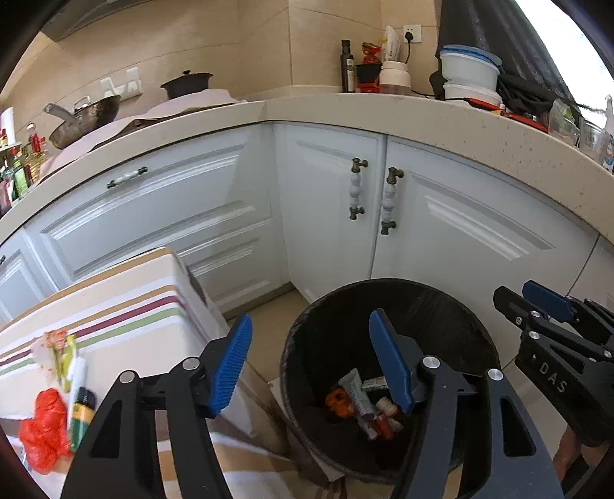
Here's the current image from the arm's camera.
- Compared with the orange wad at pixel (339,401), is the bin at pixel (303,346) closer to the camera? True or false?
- true
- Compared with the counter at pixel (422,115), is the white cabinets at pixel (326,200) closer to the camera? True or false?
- false
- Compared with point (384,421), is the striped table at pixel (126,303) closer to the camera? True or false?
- true
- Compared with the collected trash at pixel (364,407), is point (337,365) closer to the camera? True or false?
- false
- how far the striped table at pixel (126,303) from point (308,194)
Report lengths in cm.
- around 48.2 cm
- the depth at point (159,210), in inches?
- around 21.0 in
